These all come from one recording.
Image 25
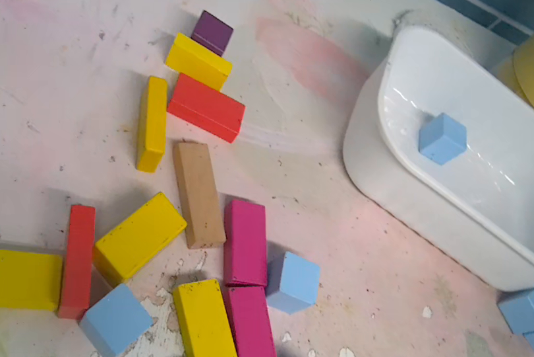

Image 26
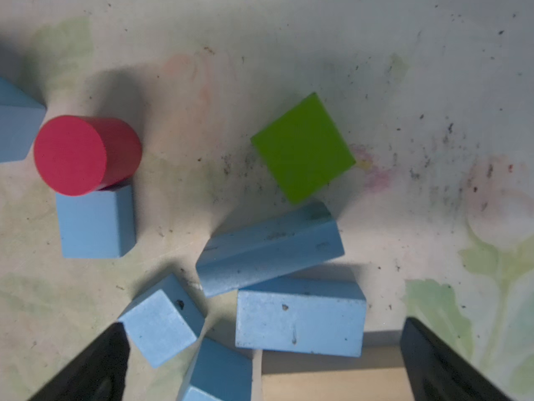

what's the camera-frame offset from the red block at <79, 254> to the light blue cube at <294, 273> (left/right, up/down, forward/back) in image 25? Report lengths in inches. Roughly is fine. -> right 5 in; down 1 in; forward 2 in
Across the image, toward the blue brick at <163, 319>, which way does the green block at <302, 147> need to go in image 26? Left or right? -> left
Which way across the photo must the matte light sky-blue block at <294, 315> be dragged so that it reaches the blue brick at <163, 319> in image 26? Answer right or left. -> left
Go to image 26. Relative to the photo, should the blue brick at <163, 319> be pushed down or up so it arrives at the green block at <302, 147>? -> up
